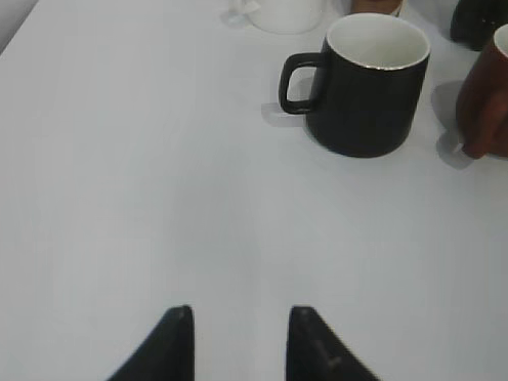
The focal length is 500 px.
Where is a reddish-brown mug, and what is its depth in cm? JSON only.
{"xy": [507, 97], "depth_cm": 38.1}
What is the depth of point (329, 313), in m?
0.322
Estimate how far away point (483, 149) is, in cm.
39.0
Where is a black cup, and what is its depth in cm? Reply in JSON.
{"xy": [364, 115], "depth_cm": 39.5}
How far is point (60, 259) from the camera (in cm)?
34.8
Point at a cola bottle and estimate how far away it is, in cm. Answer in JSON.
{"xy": [489, 4], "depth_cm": 51.4}
